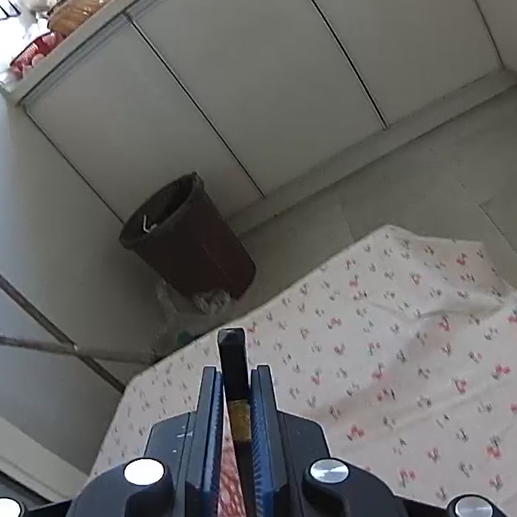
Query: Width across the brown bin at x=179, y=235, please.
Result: 0.214m.
